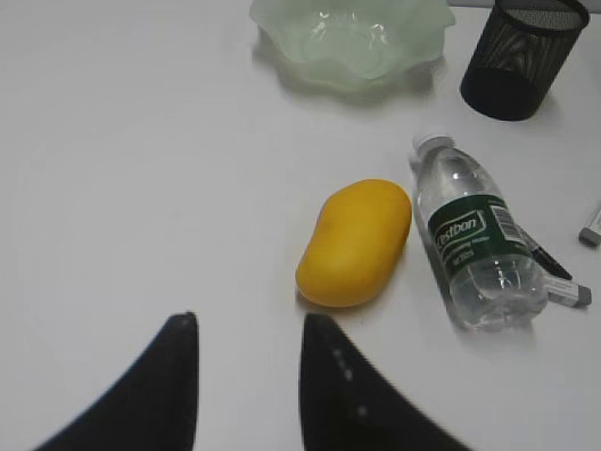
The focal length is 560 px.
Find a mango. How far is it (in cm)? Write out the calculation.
Pixel: (352, 255)
Opposite edges: (315, 227), (396, 260)
Size in pixels = √((396 − 315)² + (260 − 227)²) = 87 px
Actual size ≈ 6.1 cm
Depth = focal length × actual size ÷ size in pixels = 560 × 6.1 ÷ 87 = 39.3 cm
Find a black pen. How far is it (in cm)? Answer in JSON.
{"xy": [544, 255], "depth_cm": 43.9}
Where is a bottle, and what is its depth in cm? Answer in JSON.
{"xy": [499, 293], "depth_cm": 36.6}
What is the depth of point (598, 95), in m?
0.591
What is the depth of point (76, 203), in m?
0.453
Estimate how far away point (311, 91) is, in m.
0.568
